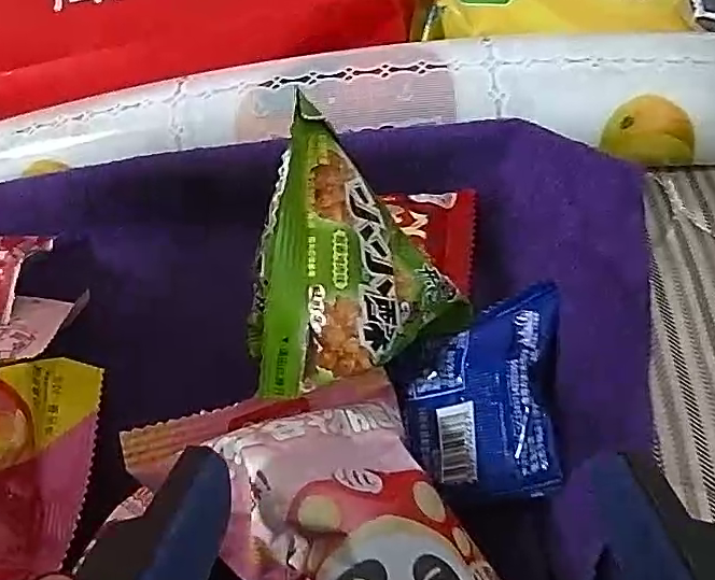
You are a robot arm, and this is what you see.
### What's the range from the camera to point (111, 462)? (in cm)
20.2 centimetres

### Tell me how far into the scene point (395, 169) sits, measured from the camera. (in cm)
23.7 centimetres

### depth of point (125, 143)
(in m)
0.248 metres

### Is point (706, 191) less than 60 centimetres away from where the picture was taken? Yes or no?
Yes

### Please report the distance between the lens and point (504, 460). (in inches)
6.4 inches

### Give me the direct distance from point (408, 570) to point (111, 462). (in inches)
4.6 inches

